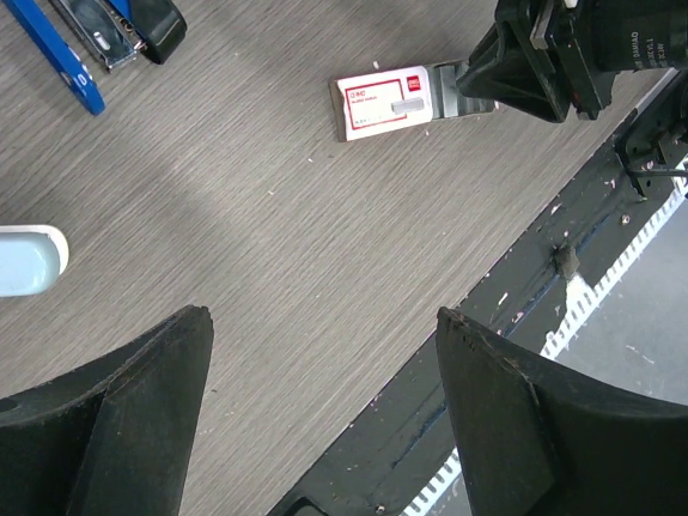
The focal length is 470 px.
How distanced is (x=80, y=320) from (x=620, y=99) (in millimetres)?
475

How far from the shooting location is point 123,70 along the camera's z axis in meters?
0.255

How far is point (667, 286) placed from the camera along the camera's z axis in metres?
0.514

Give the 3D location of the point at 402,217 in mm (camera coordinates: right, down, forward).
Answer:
(43, -30, 351)

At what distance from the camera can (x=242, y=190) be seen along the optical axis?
29.5 centimetres

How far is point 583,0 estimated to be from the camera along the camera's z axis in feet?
0.706

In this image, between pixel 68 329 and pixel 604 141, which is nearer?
pixel 68 329

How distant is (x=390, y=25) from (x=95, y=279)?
25.1 cm

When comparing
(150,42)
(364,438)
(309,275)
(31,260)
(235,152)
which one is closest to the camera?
(31,260)

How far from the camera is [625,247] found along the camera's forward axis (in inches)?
18.50

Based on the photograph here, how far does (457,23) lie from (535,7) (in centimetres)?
13.7

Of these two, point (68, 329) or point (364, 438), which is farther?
point (364, 438)

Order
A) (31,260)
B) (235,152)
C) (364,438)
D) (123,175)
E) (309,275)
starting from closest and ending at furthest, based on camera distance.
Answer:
(31,260)
(123,175)
(235,152)
(309,275)
(364,438)

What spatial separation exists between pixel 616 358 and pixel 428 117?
0.344 meters

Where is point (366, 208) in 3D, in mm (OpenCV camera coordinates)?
(16, -35, 337)

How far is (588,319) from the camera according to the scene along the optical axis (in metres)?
0.463

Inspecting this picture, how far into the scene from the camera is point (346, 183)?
326 mm

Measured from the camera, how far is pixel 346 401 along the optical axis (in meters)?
0.357

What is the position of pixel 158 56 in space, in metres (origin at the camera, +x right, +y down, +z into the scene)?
(-0.098, -0.106, 0.245)

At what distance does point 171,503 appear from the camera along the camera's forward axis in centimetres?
11.0

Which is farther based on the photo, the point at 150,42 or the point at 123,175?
the point at 123,175

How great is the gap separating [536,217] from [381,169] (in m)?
0.163

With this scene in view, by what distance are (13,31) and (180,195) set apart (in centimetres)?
11.4
